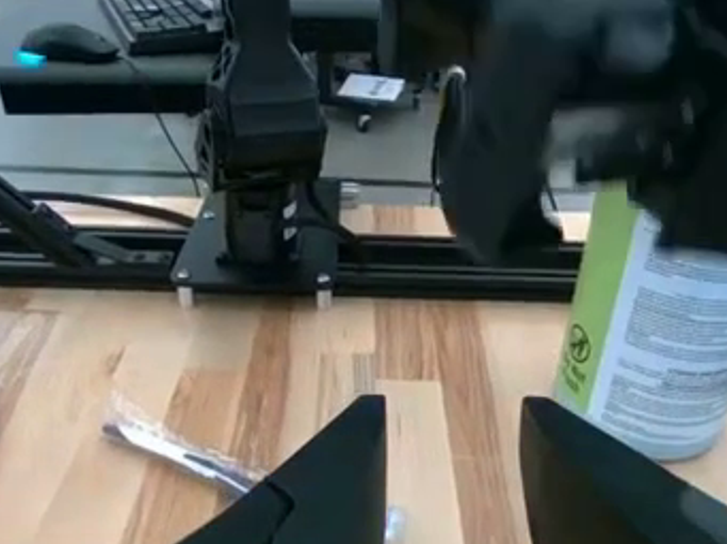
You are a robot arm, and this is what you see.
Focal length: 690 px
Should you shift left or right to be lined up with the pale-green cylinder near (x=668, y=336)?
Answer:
right
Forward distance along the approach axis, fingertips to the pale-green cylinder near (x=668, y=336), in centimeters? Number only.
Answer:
24.1
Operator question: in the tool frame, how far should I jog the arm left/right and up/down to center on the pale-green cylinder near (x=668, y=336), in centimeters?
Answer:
right: 13.8; down: 9.0
